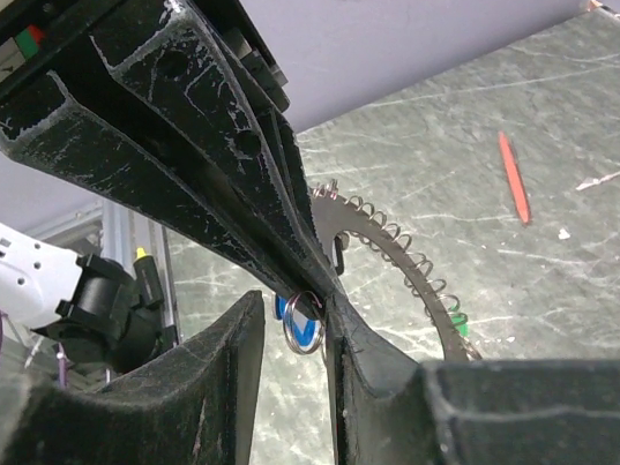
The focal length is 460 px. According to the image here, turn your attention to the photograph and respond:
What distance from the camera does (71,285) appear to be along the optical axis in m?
0.396

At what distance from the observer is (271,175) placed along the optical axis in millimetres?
137

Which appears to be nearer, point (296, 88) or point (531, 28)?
point (296, 88)

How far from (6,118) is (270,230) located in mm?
76

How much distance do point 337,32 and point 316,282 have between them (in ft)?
1.799

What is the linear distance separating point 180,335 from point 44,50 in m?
0.468

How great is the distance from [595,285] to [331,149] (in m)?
0.365

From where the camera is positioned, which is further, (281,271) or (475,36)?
(475,36)

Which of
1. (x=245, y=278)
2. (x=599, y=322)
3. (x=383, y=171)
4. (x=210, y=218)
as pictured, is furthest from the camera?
(x=383, y=171)

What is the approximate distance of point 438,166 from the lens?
0.578 metres

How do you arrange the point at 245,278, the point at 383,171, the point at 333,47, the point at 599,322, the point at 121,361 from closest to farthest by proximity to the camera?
the point at 599,322, the point at 121,361, the point at 245,278, the point at 383,171, the point at 333,47

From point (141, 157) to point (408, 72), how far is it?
2.153 feet

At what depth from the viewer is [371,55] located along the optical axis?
26.27 inches

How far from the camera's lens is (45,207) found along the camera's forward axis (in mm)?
698

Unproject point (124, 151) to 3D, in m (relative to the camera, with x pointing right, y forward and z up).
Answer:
(-0.047, 0.115, 0.020)

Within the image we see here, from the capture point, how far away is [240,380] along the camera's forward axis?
9.9cm

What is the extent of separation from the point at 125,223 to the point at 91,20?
23.80 inches

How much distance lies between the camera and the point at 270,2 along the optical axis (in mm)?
573

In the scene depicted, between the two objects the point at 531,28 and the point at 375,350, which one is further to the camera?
the point at 531,28

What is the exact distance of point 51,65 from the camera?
10.0 cm

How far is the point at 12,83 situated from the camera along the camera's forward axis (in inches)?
3.92

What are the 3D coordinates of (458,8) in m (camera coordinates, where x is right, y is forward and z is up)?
(0.215, 0.657, 0.322)

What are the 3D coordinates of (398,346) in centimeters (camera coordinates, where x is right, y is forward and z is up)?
(8.9, 45.2, -11.5)
